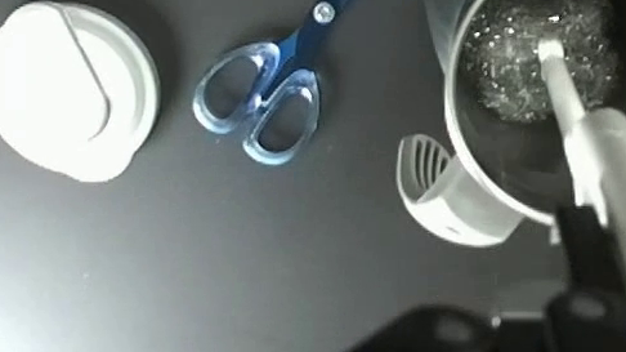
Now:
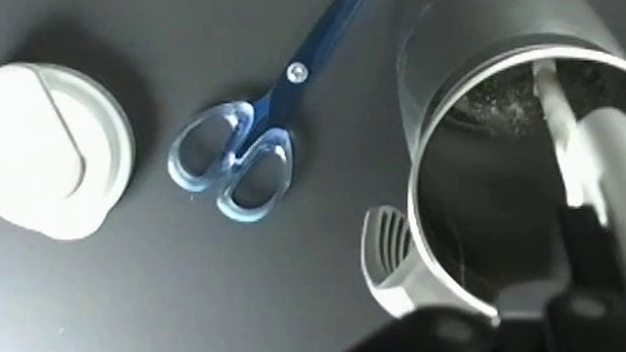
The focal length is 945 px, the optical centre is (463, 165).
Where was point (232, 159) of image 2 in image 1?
[258, 101]
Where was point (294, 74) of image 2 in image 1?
[321, 14]
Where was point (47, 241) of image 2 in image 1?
[72, 183]
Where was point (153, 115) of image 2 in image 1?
[178, 54]
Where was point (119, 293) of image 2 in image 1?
[144, 238]
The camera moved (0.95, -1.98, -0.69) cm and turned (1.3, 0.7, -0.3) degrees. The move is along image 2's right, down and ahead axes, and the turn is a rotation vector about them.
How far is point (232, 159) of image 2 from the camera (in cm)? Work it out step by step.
Match in image 1: (258, 101)
Lens distortion: small
Without the rotation = (258, 101) rotated by (-1.3, -0.7, 0.3) degrees = (246, 121)
Disparity in y = 121 - 159 = -38 px
Pixels from centre = 121 - 165 = -44 px
Depth = (focal length × move down - pixels from centre × move ahead) / disparity = (945 × (-1.98) - (-44) × (-0.69)) / (-38) = (-1871.1 - 30.36) / (-38) = -1901.46 / (-38) = 50.0 cm
